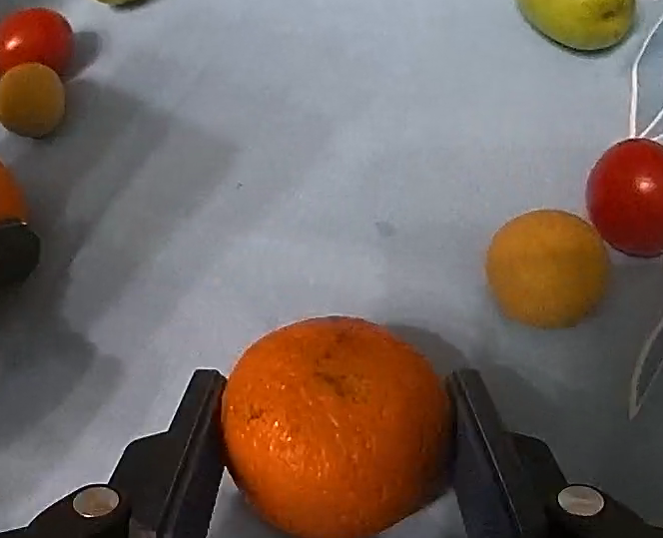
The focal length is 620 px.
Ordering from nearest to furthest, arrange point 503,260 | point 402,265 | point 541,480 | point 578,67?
point 541,480, point 503,260, point 402,265, point 578,67

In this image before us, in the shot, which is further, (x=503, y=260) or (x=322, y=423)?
(x=503, y=260)

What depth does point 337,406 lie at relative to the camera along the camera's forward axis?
0.10 metres

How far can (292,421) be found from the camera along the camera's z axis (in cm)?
9.8

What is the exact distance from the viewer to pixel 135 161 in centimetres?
18.2

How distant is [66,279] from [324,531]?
105mm

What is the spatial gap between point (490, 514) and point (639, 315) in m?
0.07

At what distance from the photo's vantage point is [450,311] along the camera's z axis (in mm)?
141

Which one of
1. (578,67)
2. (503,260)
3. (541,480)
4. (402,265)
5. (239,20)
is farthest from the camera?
(239,20)

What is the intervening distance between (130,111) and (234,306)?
3.43 inches

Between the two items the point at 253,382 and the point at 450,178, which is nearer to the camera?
the point at 253,382

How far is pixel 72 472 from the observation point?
0.13 metres

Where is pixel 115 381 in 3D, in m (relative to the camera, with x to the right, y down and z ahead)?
(-0.053, 0.028, 0.144)

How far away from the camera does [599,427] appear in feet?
0.39

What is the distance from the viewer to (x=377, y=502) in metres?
0.10

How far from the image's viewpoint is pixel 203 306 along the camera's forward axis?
15.2 cm

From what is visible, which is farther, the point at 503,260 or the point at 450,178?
the point at 450,178

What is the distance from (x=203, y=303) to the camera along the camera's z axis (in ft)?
0.50

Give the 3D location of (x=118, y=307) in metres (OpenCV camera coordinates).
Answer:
(-0.056, 0.011, 0.155)

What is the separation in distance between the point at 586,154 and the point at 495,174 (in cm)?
2.8

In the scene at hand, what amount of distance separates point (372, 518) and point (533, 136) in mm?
115

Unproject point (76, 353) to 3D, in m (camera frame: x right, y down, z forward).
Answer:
(-0.066, 0.023, 0.150)

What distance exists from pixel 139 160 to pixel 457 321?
0.355ft
